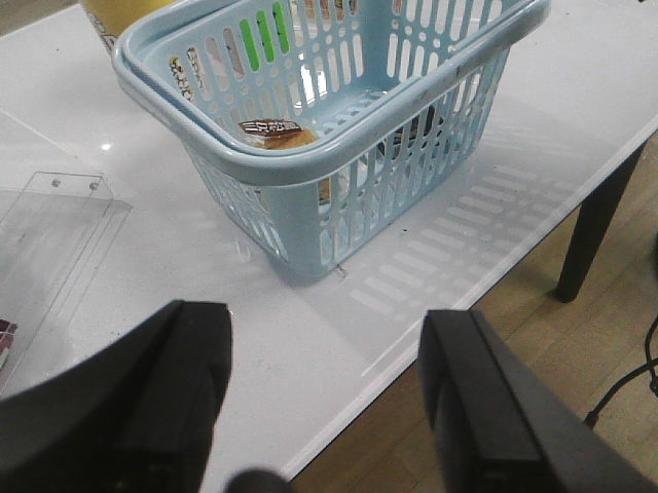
> Give me the range from the camera to point (550, 426).
Approximately 0.075 m
> Check which of point (541, 292) and point (110, 341) is farther from the camera.
Point (541, 292)
> How far away does point (98, 131) sit from the point where this was shot?
Approximately 0.623 m
> Point (61, 32) and point (427, 235): which is further from the camera?
Point (61, 32)
> camera to point (514, 235) distance pls
Approximately 0.479 m
